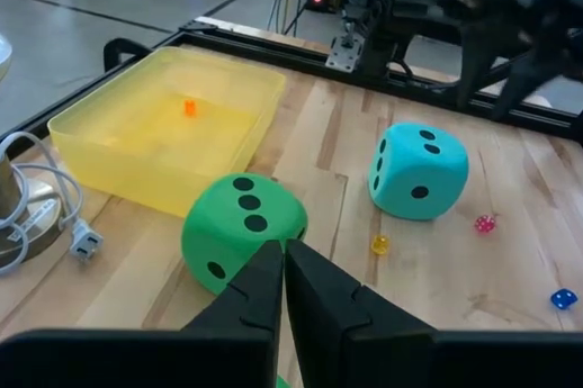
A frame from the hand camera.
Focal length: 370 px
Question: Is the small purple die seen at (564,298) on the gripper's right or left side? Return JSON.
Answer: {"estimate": "right"}

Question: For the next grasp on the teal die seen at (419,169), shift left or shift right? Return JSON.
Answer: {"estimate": "right"}

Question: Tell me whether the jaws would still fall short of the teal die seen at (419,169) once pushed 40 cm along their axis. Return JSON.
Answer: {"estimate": false}

